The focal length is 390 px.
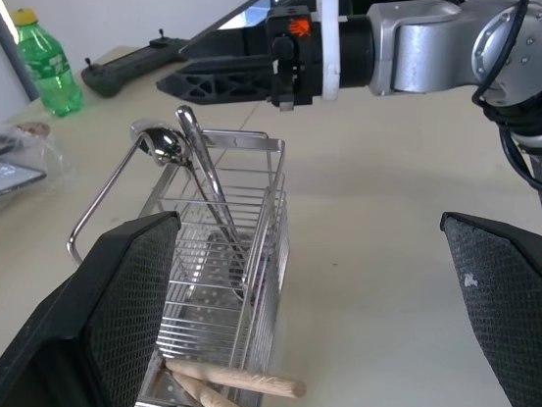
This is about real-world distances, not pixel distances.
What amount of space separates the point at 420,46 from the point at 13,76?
90.7cm

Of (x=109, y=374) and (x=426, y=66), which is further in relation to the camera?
(x=426, y=66)

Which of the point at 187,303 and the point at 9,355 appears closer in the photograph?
the point at 9,355

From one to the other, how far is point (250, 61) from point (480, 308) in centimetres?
18.6

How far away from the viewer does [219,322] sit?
332 mm

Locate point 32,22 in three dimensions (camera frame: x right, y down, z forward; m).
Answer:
(-0.344, -0.263, 0.554)

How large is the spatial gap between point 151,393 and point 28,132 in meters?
0.464

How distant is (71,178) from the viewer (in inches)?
19.50

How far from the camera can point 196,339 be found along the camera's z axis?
322 millimetres

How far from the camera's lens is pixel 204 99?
0.785 feet

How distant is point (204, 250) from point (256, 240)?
0.432 feet

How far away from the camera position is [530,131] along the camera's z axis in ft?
0.889

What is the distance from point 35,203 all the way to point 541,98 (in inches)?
20.28

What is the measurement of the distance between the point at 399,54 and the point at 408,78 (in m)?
0.016

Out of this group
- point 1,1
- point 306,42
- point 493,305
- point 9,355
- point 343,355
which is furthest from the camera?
point 1,1

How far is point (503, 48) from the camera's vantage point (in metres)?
0.221

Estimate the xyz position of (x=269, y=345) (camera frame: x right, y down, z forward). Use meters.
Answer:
(-0.001, 0.110, 0.304)

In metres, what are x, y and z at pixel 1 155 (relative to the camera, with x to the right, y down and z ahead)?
(-0.348, -0.062, 0.499)

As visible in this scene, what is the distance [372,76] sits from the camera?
241 millimetres

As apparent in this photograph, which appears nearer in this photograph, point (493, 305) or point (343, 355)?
point (493, 305)

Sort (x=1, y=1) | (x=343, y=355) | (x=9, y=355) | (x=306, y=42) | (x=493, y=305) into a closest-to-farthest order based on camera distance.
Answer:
(x=9, y=355) < (x=493, y=305) < (x=306, y=42) < (x=343, y=355) < (x=1, y=1)

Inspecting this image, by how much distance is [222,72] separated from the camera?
22.6cm

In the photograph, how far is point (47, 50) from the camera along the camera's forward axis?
0.572m
